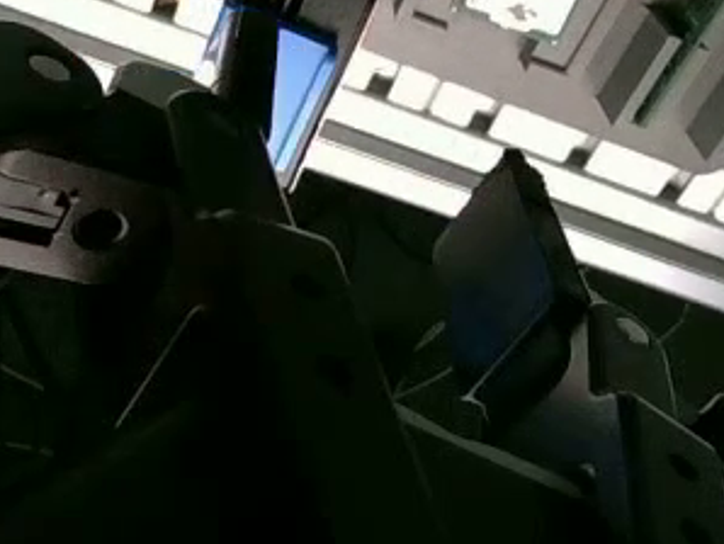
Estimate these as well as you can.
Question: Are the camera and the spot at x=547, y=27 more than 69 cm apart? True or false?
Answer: False.

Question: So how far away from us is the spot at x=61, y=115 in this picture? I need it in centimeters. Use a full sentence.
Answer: From the viewpoint of this photo, the spot at x=61, y=115 is 10.1 cm away.

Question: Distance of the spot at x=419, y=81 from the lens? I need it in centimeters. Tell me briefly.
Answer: The depth of the spot at x=419, y=81 is 33.7 cm.

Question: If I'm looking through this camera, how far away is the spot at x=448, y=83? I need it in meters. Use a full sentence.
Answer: Looking through the camera, the spot at x=448, y=83 is about 0.338 m away.

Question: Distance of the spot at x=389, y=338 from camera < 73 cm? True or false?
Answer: False.

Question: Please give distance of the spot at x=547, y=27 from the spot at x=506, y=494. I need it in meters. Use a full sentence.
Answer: A straight line from the spot at x=547, y=27 to the spot at x=506, y=494 would be 0.242 m long.

